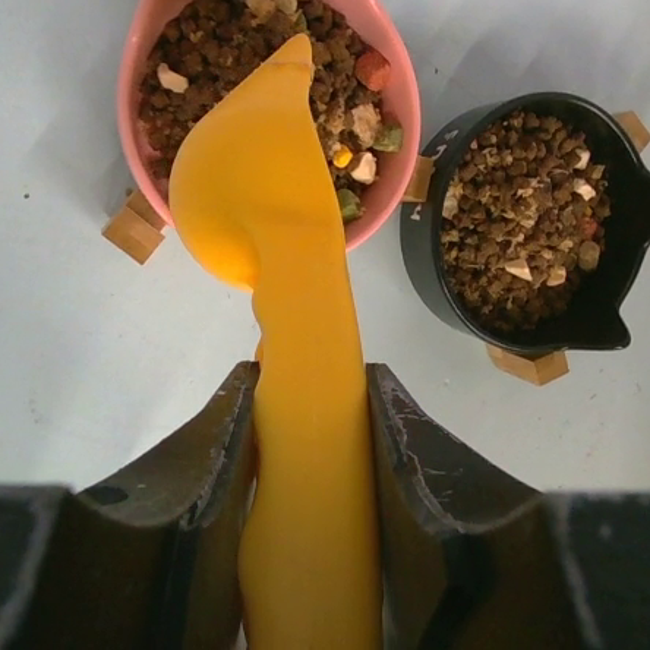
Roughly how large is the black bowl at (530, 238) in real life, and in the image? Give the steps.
True size ≈ 12.6 cm
Opposite edges: (483, 339), (593, 104)
Apparent size = √((593 - 483)² + (339 - 104)²) = 259 px
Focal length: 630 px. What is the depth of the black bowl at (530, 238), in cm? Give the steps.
Depth = focal length · true size / apparent size = 630 · 12.6 / 259 = 30.6 cm
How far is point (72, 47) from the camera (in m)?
0.273
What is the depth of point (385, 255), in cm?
33.8
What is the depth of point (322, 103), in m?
0.265
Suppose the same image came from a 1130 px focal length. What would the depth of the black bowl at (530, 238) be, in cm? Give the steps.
Depth = focal length · true size / apparent size = 1130 · 12.6 / 259 = 55.0 cm
